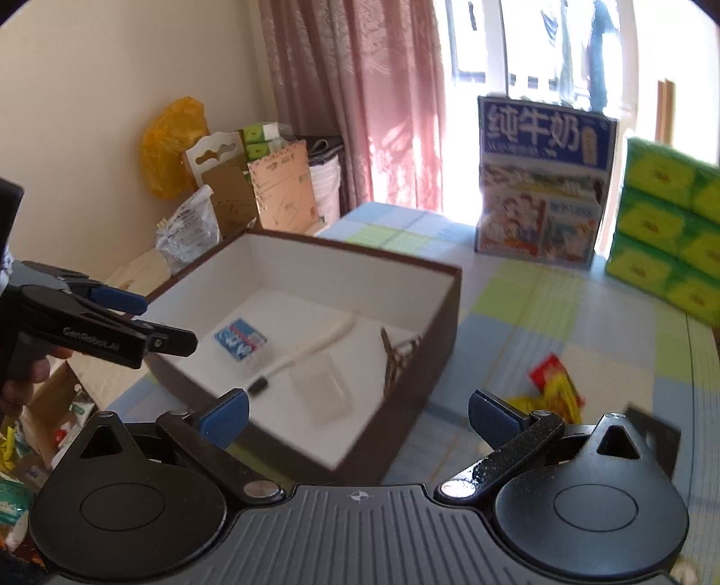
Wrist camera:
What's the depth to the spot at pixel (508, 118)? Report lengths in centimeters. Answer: 40.6 cm
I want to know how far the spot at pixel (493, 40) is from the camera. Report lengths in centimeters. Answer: 107.1 cm
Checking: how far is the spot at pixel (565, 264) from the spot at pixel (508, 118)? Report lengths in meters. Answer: 0.275 m
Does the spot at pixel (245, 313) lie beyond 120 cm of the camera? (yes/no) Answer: no
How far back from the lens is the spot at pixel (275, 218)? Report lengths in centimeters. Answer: 127.5 cm
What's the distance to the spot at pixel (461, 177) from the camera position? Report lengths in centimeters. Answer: 147.1 cm
